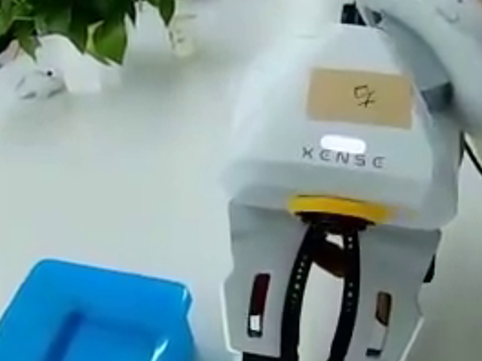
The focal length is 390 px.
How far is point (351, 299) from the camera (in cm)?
15.1
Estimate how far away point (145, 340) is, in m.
0.243
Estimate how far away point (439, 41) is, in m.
0.086
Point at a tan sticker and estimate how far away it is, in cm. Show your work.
Location: (344, 95)
Edge pixels: (309, 92), (411, 102)
Size in the image = sqrt((411 - 309)**2 + (102 - 92)**2) = 102 px
Physical size ~ 2.5 cm
Distance from the camera = focal length * physical size / size in the image = 390 * 2.5 / 102 = 9.6 cm
